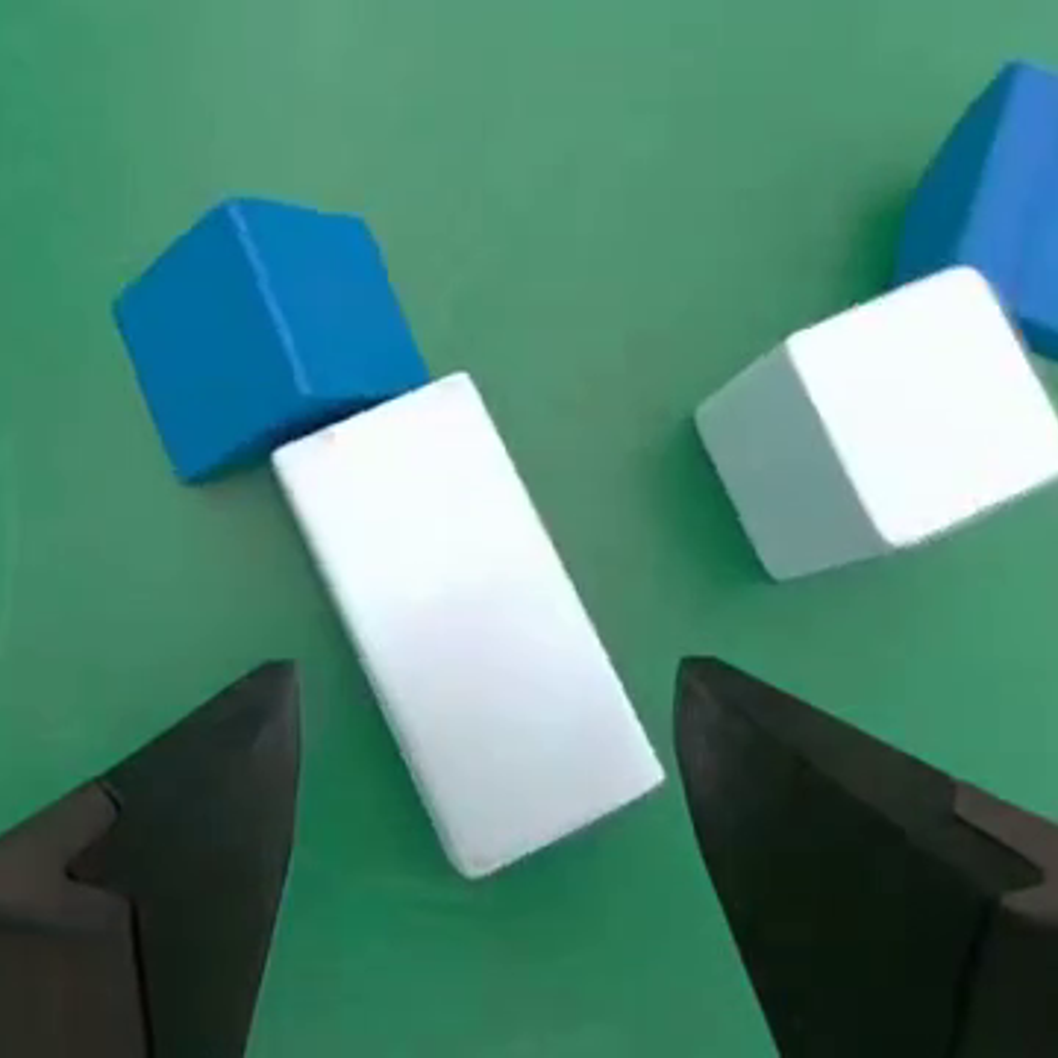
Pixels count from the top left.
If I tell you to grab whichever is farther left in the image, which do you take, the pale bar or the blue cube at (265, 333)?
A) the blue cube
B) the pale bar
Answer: A) the blue cube
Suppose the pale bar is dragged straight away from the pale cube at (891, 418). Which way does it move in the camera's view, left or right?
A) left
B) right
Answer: A) left
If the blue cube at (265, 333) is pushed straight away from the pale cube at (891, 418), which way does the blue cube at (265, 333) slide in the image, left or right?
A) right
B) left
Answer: B) left
